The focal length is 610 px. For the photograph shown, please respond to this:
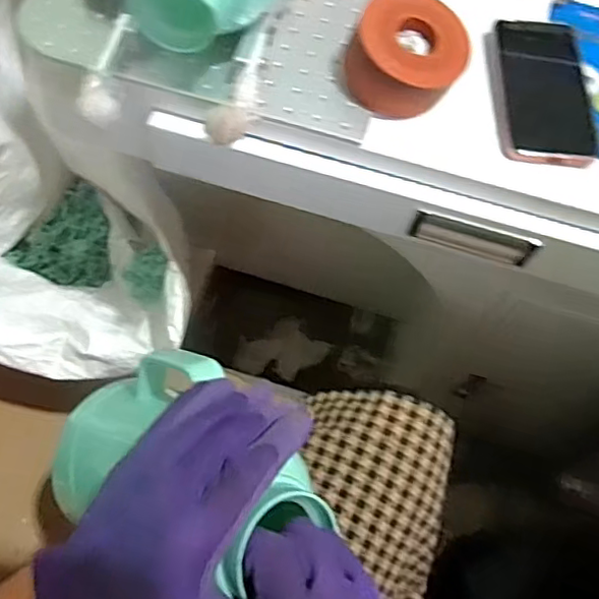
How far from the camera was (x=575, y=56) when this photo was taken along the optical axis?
1.841 ft

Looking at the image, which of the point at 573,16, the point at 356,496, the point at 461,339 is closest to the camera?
the point at 356,496

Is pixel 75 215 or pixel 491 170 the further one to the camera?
pixel 75 215

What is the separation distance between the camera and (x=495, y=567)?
1.746ft

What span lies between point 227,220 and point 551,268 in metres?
0.582

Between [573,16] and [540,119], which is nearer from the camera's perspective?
[540,119]

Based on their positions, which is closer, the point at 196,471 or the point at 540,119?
the point at 196,471

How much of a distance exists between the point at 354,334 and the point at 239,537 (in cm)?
86.9

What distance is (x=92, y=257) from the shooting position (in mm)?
1032

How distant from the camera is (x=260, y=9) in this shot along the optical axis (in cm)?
50.3

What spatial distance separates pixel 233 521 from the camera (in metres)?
0.326

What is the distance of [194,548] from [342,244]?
853mm

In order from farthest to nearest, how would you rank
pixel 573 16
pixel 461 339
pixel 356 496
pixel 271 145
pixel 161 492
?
pixel 461 339 → pixel 573 16 → pixel 271 145 → pixel 356 496 → pixel 161 492

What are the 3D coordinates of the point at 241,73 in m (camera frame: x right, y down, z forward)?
(-0.047, -0.185, 0.482)

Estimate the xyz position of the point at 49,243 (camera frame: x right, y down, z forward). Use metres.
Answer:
(-0.431, -0.096, 1.009)

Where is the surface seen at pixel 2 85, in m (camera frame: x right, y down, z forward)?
(-0.474, -0.341, 0.914)

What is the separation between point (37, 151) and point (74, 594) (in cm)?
85.6

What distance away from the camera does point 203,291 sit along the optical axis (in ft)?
3.736

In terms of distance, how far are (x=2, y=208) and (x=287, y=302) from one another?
0.539m

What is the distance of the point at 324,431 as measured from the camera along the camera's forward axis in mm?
496

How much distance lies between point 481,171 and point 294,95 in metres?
0.173

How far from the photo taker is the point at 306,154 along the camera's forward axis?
20.77 inches

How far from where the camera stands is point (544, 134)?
520mm
